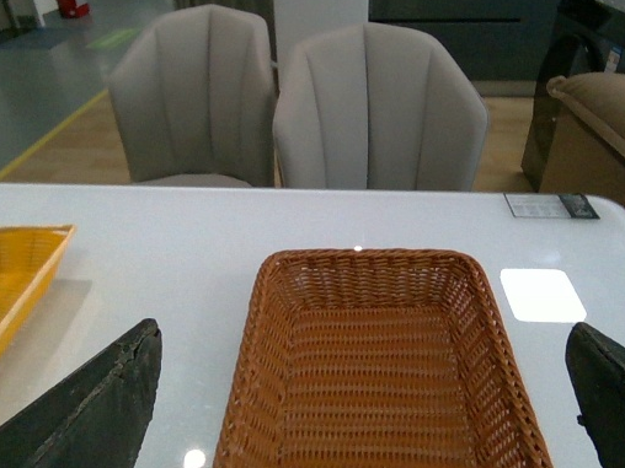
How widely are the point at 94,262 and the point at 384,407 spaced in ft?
1.443

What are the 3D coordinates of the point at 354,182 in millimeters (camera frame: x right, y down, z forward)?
(100, -121, 1143)

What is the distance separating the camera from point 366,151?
3.645 feet

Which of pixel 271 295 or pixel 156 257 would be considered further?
pixel 156 257

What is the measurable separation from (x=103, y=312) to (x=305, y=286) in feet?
0.811

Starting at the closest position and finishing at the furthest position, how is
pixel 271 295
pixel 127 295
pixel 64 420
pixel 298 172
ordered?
pixel 64 420
pixel 271 295
pixel 127 295
pixel 298 172

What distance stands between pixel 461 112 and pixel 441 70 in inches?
3.98

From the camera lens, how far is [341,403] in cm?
46.3

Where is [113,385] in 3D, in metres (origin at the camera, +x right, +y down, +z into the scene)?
(-0.032, 0.025, 0.081)

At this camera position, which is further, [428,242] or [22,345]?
[428,242]

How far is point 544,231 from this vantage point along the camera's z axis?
0.728 m

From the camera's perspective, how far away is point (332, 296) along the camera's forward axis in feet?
1.865

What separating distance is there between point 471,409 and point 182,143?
1.216 m

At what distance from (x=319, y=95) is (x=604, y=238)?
2.067ft

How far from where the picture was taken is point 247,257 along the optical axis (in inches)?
26.54

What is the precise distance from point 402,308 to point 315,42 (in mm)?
700

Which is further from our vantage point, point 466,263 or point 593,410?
point 466,263

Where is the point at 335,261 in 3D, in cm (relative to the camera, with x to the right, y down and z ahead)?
(2.6, 3.1, 55.7)

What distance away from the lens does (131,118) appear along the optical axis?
53.57 inches

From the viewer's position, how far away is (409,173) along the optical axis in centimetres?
111.9

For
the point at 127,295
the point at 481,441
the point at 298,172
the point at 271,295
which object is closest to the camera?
the point at 481,441

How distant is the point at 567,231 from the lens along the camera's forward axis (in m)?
0.728

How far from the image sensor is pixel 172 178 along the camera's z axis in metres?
1.463
